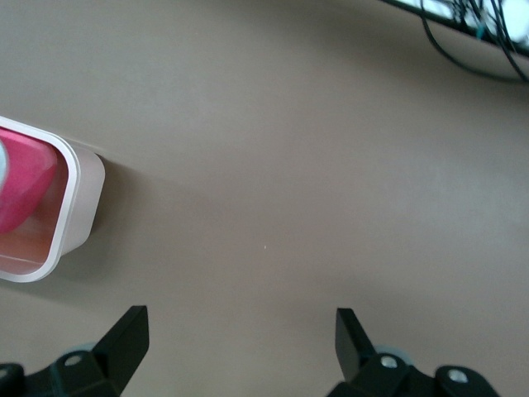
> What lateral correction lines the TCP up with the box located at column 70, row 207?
Maybe 27.8 centimeters left.
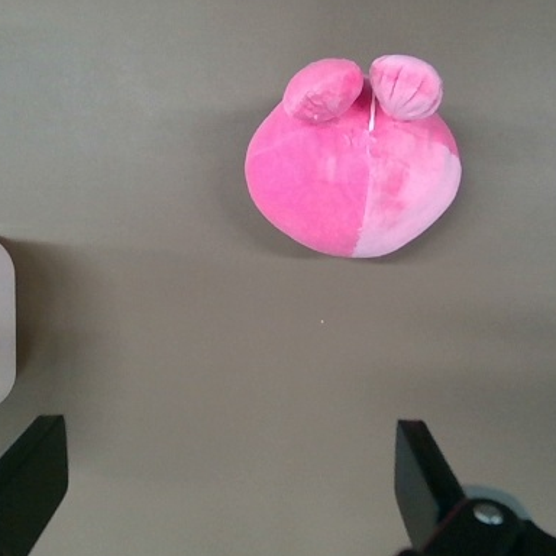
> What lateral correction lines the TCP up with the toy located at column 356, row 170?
Maybe 7.6 centimeters right.
